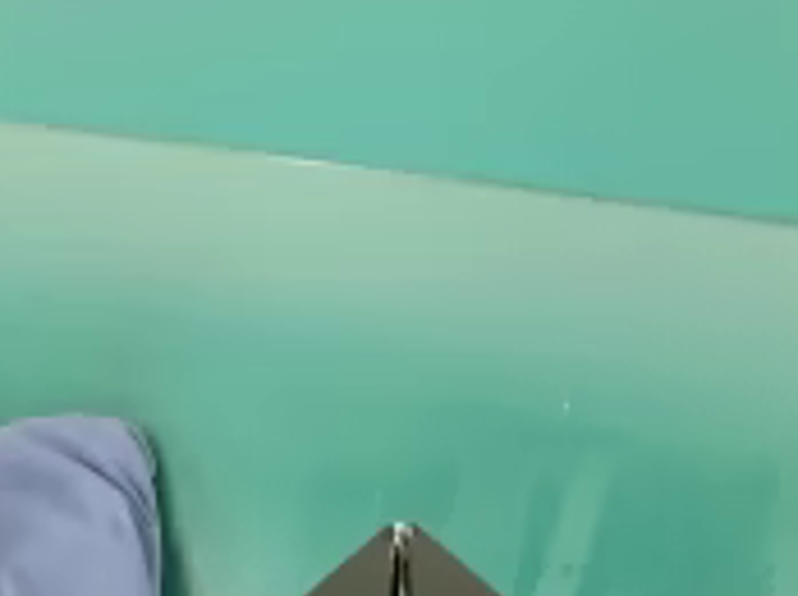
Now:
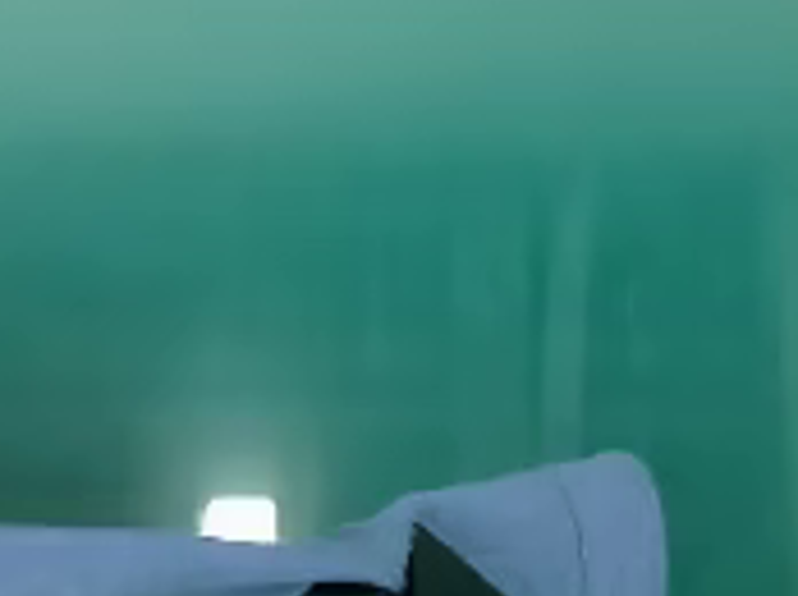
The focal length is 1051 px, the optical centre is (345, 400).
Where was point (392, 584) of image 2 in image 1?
on the gripper
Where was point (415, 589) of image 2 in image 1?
on the gripper
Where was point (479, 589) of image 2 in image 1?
on the gripper
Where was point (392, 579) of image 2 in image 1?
on the gripper
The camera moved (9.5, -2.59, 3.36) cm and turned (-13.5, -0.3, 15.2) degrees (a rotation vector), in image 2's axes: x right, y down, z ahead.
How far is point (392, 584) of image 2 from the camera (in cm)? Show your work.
Same point in image 1: it moves with the camera, so can't triangulate
Depth ≈ 14.3 cm
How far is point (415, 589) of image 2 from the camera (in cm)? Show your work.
Same point in image 1: it moves with the camera, so can't triangulate
Depth ≈ 14.5 cm
